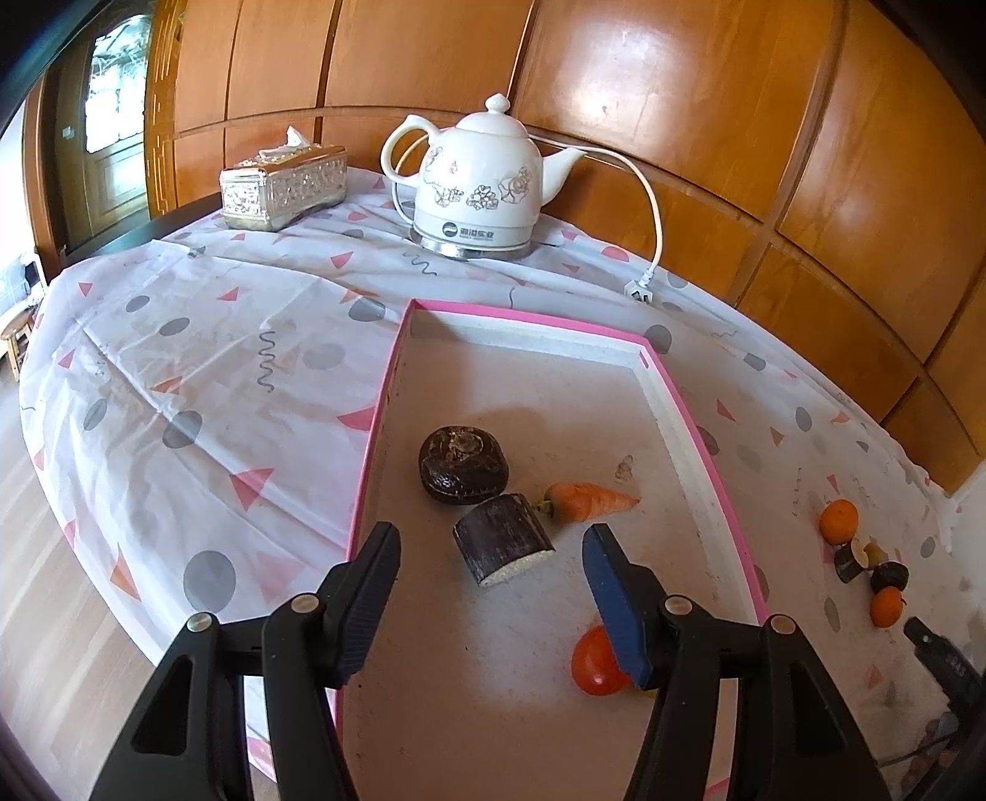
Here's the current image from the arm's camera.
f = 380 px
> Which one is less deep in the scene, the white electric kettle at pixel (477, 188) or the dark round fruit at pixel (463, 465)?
dark round fruit
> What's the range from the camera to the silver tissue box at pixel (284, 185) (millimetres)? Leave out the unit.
357
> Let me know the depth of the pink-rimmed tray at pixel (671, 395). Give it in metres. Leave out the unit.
0.24
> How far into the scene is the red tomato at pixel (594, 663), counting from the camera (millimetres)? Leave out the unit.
119
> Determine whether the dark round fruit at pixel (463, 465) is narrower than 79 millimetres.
yes
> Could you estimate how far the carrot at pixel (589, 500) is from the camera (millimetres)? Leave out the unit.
173
